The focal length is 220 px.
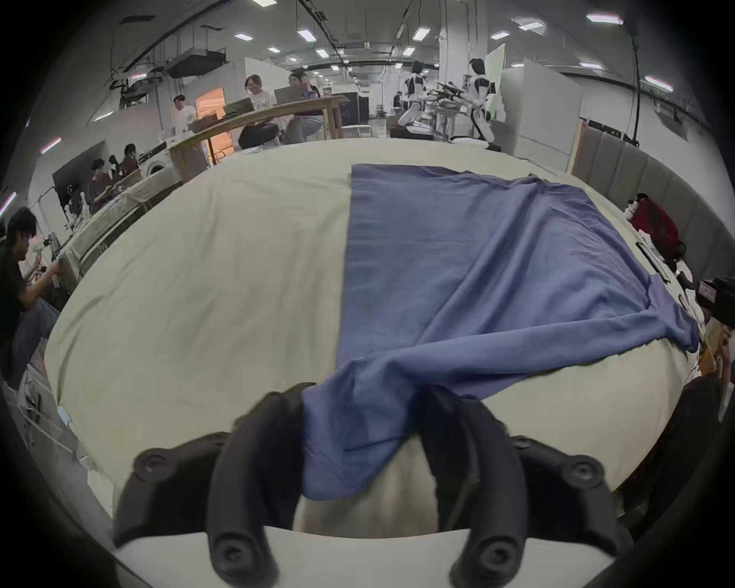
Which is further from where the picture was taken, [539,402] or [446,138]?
[446,138]

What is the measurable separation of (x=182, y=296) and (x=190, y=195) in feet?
1.649

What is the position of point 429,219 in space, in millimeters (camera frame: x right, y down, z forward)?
(73, -89, 244)

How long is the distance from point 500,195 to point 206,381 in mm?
455

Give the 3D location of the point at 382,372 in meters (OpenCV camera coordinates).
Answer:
(0.009, 0.050, 0.135)

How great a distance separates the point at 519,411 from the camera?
0.102m

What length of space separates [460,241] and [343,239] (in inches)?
4.90

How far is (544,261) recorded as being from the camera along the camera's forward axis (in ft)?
0.624

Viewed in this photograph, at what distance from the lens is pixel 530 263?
0.615 ft

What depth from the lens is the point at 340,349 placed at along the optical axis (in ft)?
0.449

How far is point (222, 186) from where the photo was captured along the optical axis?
42.9 cm

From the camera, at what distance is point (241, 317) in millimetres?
154

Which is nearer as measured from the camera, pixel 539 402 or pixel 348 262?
pixel 539 402

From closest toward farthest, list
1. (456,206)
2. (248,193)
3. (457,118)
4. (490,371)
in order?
(490,371) < (456,206) < (248,193) < (457,118)

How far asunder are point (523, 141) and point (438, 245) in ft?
11.107

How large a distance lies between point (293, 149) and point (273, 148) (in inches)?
8.19

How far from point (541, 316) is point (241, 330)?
0.239m

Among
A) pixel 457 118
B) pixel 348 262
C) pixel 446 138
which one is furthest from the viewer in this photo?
pixel 446 138

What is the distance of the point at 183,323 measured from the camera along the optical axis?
5.83 inches

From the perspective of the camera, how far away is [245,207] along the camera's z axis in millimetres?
303

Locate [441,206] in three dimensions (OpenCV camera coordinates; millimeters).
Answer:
(99, -118, 268)

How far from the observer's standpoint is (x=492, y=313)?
0.146 metres

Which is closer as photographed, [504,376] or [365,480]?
[365,480]
